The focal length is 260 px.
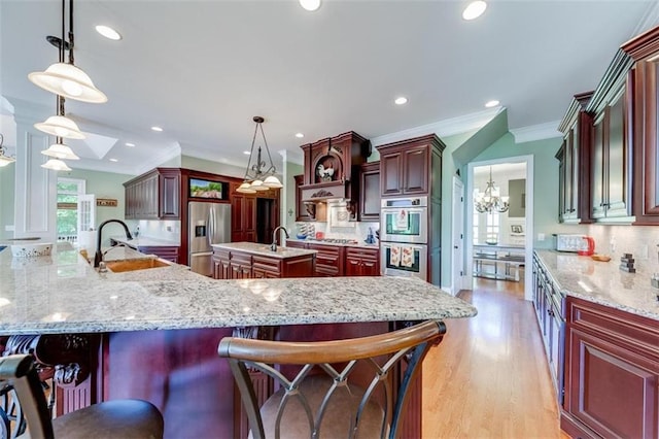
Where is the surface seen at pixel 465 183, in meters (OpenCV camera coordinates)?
(2.54, -0.66, 4.76)

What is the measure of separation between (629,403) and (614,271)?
1258 millimetres

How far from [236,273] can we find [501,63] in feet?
14.2

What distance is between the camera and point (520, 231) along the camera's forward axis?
25.0 feet

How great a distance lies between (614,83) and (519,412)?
7.86ft

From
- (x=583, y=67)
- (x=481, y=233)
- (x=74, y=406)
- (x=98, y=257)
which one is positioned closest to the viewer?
(x=74, y=406)

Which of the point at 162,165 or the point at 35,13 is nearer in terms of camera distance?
the point at 35,13

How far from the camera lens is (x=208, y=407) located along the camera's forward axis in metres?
1.01

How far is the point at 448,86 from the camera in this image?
2943 mm

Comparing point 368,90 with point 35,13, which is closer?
point 35,13

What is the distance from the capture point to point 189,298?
93cm

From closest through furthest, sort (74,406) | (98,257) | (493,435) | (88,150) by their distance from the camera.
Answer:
(74,406) < (493,435) < (98,257) < (88,150)

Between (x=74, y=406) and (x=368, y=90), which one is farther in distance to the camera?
(x=368, y=90)

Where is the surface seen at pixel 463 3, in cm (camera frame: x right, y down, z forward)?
(96, -154, 183)

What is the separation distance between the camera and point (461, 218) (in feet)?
15.2

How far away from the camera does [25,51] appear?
239 cm

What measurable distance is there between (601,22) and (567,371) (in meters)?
2.58

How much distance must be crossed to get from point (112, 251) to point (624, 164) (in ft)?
15.1

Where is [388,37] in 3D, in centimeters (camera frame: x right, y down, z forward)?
(50, -155, 218)

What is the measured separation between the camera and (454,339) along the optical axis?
9.32 feet

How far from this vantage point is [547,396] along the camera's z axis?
1921mm

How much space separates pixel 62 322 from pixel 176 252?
5.18m

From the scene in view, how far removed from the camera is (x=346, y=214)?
5324 millimetres
